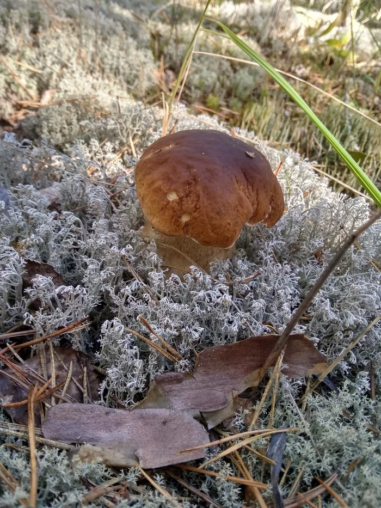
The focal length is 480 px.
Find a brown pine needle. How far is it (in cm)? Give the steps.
Location: (238, 436)
Endpoints: (180, 452), (296, 427)
Span in pixels = √((296 − 180)² + (452 − 427)²) = 119 px
Physical span ≈ 4.5 cm
Distance = focal length × physical span / span in pixels = 480 × 4.5 / 119 = 18.2 cm
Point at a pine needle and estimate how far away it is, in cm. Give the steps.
Location: (32, 447)
Endpoints: (31, 387), (33, 507)
Span in pixels = √((33 − 31)² + (507 − 387)²) = 120 px
Physical span ≈ 4.2 cm
Distance = focal length × physical span / span in pixels = 480 × 4.2 / 120 = 16.8 cm
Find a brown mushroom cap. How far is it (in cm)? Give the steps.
Location: (207, 187)
Endpoints: (135, 174), (283, 200)
Span in pixels = √((283 − 135)² + (200 − 174)²) = 150 px
Physical span ≈ 6.4 cm
Distance = focal length × physical span / span in pixels = 480 × 6.4 / 150 = 20.5 cm
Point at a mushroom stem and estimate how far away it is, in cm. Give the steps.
Location: (184, 252)
Endpoints: (142, 234), (227, 258)
Span in pixels = √((227 − 142)² + (258 − 234)²) = 88 px
Physical span ≈ 4.2 cm
Distance = focal length × physical span / span in pixels = 480 × 4.2 / 88 = 22.9 cm
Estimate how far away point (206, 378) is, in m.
0.197
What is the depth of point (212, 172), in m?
0.203
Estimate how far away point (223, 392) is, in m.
0.194
